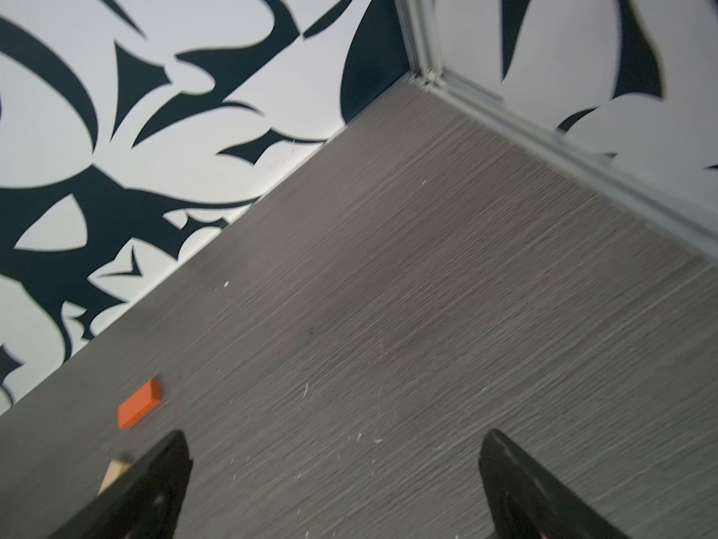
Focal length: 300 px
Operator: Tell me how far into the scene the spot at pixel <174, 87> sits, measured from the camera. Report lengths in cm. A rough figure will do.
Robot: 40 cm
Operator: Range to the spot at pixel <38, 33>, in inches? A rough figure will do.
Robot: 12 in
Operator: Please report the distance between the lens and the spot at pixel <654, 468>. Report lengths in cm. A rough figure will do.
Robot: 20 cm
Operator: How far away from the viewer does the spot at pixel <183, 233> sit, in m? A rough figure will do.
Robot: 0.52 m
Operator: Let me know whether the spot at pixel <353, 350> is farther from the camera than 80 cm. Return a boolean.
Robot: false
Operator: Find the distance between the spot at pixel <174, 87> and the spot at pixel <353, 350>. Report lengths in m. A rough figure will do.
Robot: 0.40 m
